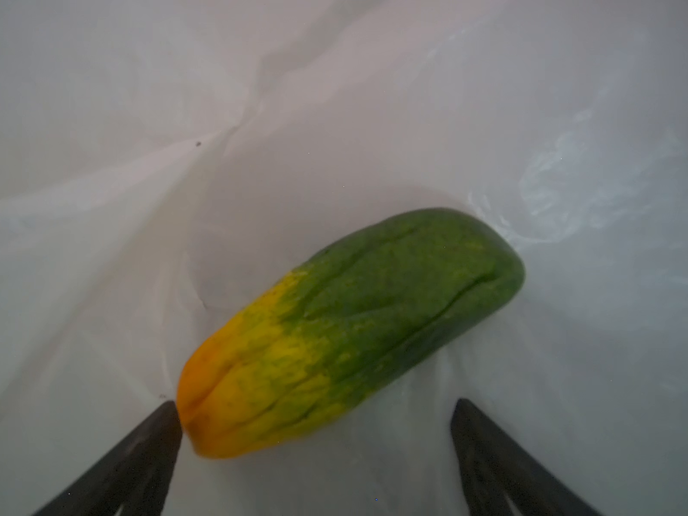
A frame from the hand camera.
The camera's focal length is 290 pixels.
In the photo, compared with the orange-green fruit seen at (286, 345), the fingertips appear lower.
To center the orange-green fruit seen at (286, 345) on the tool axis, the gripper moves 8 mm to the left and 23 mm up.
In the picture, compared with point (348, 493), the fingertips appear higher.
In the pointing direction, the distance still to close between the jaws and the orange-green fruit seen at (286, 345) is 8 mm.
